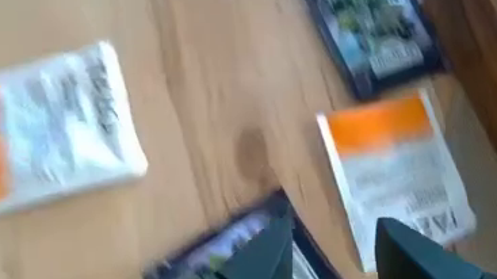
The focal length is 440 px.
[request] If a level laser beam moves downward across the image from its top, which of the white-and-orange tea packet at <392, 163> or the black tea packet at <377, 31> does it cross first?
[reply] the black tea packet
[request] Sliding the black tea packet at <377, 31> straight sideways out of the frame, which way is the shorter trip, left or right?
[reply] right
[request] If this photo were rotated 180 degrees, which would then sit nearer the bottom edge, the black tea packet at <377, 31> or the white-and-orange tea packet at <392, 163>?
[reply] the black tea packet
